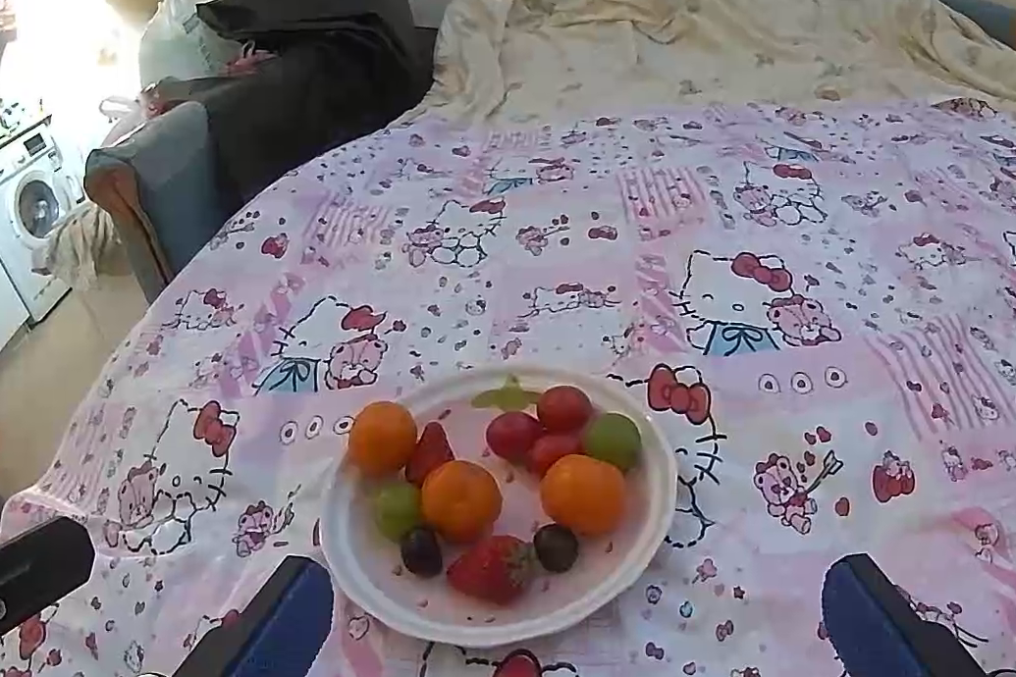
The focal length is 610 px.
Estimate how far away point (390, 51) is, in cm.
107.8
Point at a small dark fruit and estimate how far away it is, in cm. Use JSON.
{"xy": [554, 541], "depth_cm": 30.9}
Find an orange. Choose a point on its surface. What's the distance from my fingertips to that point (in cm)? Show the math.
Where the fingertips would meet: pixel (581, 556), depth ≈ 12.9 cm
Orange: pixel (581, 492), depth ≈ 30.6 cm
Ahead = object depth − fingertip depth = 30.6 − 12.9 = 17.7 cm
Right of the fingertips ≈ 0.2 cm
Down from the fingertips ≈ 1.6 cm
Straight-line distance = √(ahead² + right² + down²) = √(17.7² + 0.2² + 1.6²) = 17.8 cm
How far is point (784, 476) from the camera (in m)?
0.326
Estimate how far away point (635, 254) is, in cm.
51.8
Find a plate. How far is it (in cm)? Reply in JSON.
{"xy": [363, 562], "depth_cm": 30.6}
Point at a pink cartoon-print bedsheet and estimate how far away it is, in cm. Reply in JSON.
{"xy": [897, 333], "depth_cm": 38.1}
